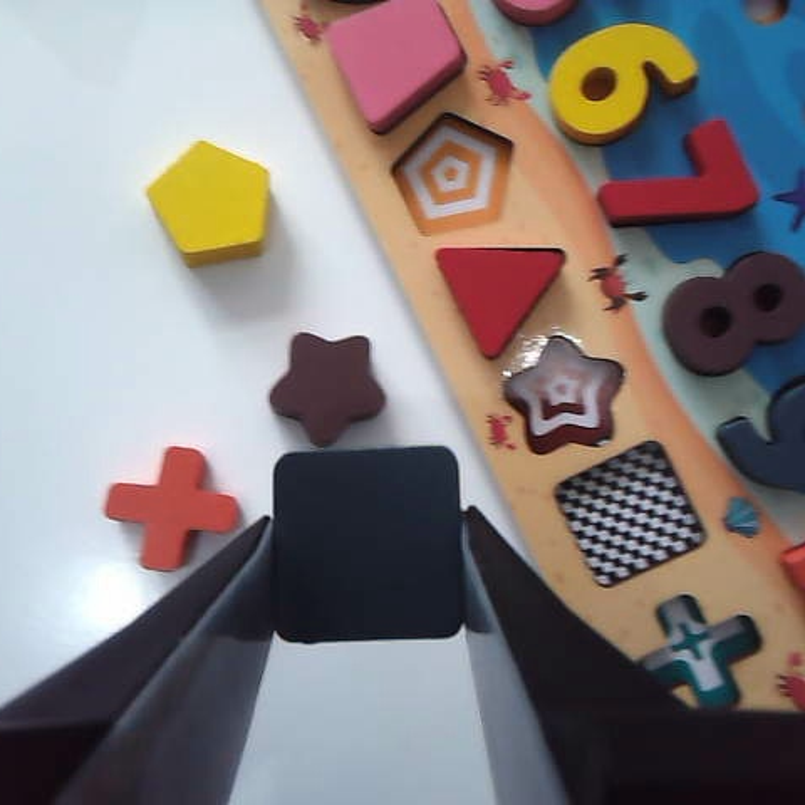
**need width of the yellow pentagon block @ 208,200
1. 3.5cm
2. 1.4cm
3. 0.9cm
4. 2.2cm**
1

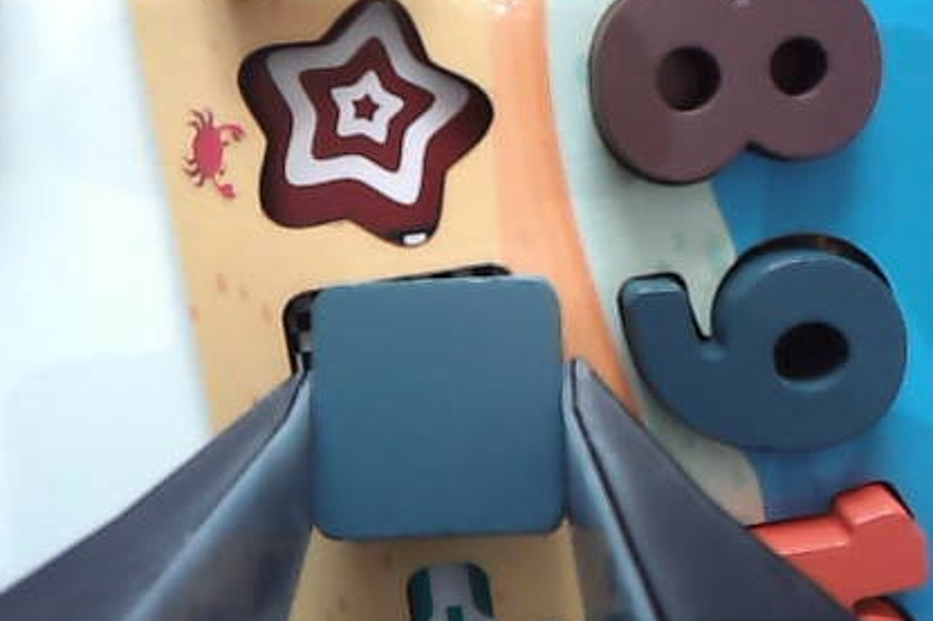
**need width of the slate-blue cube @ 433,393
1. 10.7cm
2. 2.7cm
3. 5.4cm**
2

